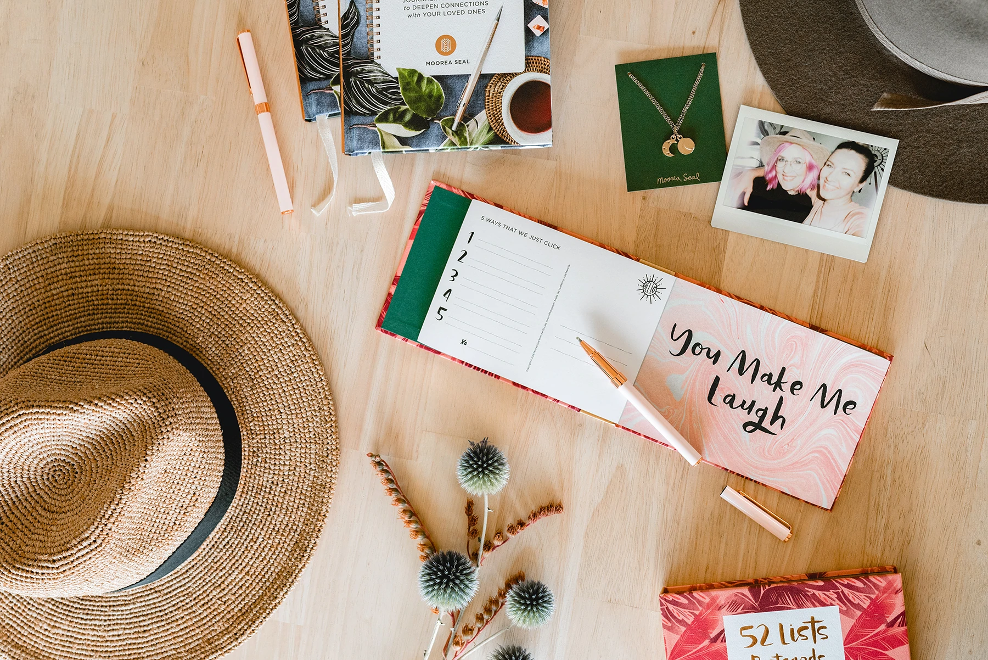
So how far away from us is the green jewelry card at pixel <659, 130> in this picture? In cm, please.
~46.9cm.
Given 30cm, is the pink marbled page at pixel <778, 347> nearer the camera than that? Reply YES or NO.
NO.
Along the viewing direction, how far away is the green book page at pixel <425, 263>? In cm, please.
~47.2cm.
Where along the depth axis is the spot at <522, 178>, counting from the camera? In cm, please.
~47.7cm.
